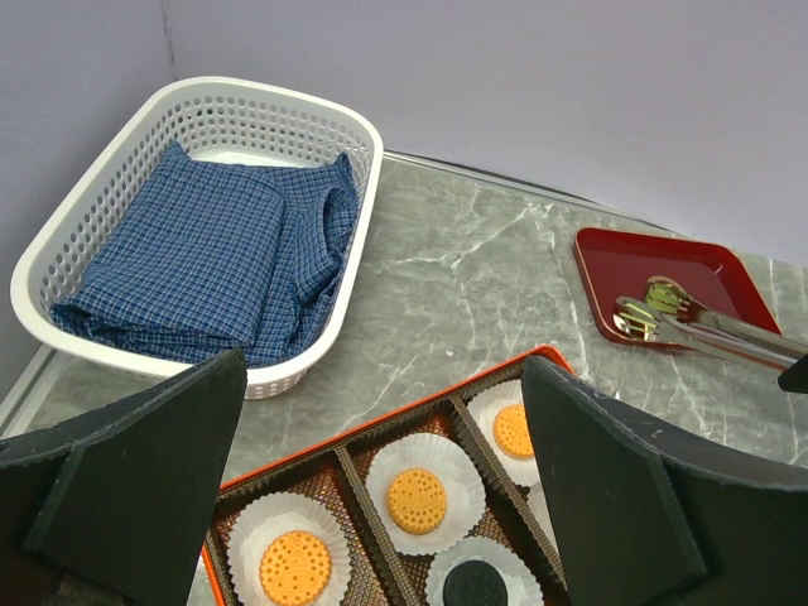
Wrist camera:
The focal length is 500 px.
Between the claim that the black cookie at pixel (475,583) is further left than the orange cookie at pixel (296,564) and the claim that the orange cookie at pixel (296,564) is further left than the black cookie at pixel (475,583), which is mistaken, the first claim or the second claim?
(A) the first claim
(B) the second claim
A
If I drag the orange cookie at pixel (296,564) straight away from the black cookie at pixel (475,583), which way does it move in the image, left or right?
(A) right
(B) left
B
